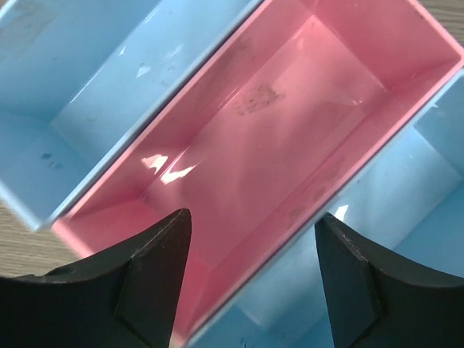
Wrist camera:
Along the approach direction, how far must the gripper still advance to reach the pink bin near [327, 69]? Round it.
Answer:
Approximately 9 cm.
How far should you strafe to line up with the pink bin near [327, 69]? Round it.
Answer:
5 cm to the right or so.
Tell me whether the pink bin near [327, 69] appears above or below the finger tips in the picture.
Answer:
The pink bin near [327, 69] appears above the finger tips in the picture.
